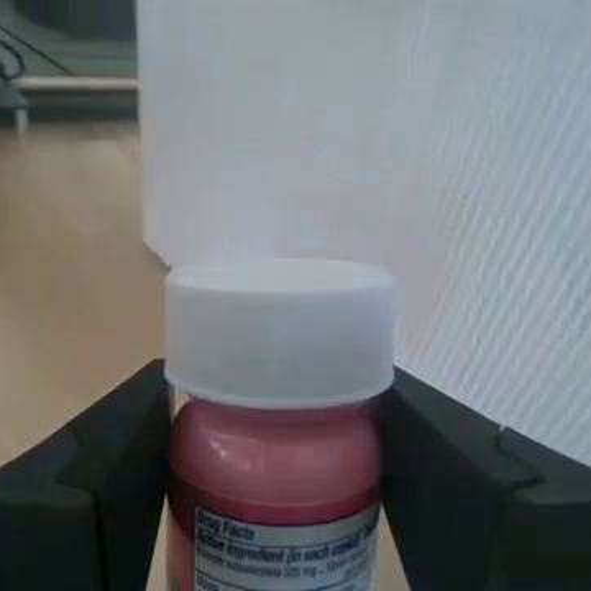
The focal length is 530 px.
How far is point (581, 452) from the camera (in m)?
0.158
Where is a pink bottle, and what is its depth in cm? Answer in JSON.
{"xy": [278, 322], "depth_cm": 7.4}
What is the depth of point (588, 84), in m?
0.128
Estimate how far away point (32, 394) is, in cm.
23.0
